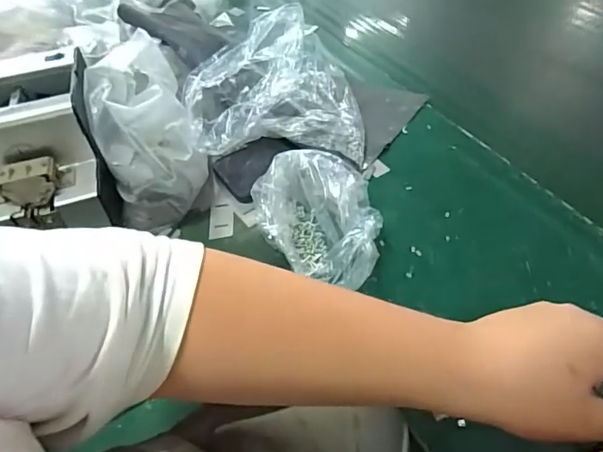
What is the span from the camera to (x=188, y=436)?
0.54m

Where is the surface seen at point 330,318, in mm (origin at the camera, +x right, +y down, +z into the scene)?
(20, 59, 331)

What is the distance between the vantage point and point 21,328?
26.0 centimetres

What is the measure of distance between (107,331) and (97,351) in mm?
11

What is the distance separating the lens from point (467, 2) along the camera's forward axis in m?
0.98

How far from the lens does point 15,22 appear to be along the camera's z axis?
59.2 centimetres

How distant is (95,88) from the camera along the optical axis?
0.51 m

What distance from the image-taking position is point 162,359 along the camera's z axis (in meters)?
0.32

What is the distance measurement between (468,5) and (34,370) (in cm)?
102.0

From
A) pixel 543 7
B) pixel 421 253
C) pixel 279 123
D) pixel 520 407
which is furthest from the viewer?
pixel 543 7

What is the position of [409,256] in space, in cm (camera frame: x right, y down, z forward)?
(11.3, 3.0, 50.7)

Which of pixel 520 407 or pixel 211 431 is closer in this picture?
pixel 520 407

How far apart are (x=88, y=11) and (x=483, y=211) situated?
23.29 inches

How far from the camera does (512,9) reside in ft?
3.06

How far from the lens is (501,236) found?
1.670 ft

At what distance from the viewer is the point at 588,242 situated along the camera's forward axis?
49.3 centimetres

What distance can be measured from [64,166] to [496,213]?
0.46 meters

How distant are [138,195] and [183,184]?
0.04 metres

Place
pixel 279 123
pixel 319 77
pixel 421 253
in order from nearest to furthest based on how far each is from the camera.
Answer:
pixel 421 253
pixel 279 123
pixel 319 77

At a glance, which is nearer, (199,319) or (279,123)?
(199,319)

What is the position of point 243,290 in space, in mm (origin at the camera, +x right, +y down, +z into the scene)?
(-37, 41, 336)

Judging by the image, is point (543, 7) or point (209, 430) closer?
point (209, 430)

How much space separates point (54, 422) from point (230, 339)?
0.11m
